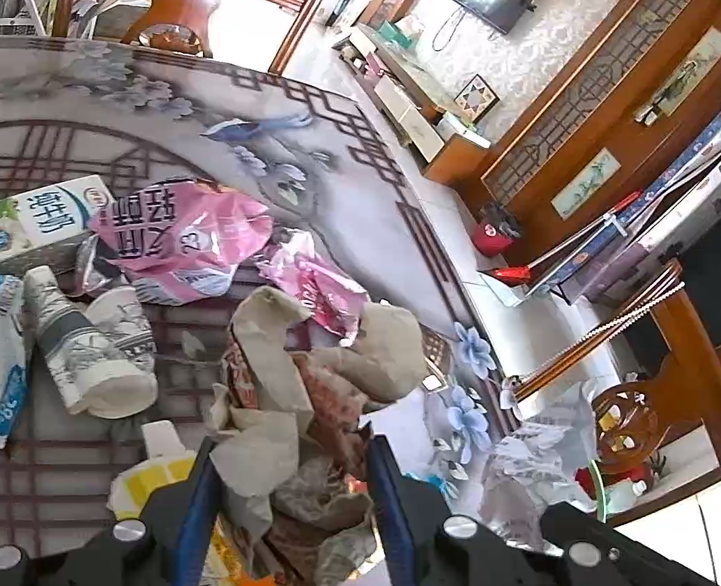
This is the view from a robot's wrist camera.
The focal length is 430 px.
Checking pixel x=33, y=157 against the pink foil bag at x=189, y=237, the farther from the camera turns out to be pixel x=33, y=157.
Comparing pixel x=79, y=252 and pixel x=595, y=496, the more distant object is pixel x=595, y=496.
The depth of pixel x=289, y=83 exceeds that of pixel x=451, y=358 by 20.9 cm.
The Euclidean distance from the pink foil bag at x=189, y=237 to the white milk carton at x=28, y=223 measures 11.0 cm.
